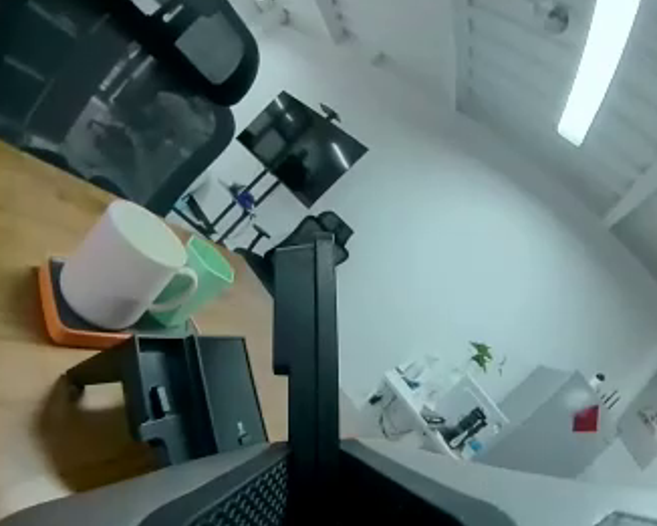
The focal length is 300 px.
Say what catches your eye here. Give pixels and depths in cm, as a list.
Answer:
- slim black handset (305,343): 9.9 cm

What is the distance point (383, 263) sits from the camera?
7.385 feet

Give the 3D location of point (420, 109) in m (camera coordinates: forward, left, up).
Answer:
(2.592, -0.849, 1.392)

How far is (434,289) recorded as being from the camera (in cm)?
211.9

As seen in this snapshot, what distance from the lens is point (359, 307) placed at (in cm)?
219.9

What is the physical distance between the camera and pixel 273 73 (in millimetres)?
3159

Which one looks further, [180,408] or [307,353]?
[180,408]

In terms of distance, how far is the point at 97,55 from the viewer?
0.332 meters

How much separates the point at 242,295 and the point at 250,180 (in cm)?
240.2

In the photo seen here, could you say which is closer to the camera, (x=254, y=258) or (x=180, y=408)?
(x=180, y=408)

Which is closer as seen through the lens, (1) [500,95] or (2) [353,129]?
(1) [500,95]

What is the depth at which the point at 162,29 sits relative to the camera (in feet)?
1.237

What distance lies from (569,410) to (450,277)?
1.126 m

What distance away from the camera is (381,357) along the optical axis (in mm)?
2071

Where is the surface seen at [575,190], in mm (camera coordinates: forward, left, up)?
(2065, -1959, 580)

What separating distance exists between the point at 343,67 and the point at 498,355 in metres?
3.068

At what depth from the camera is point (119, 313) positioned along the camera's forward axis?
0.692ft

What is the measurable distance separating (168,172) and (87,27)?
31.2 centimetres
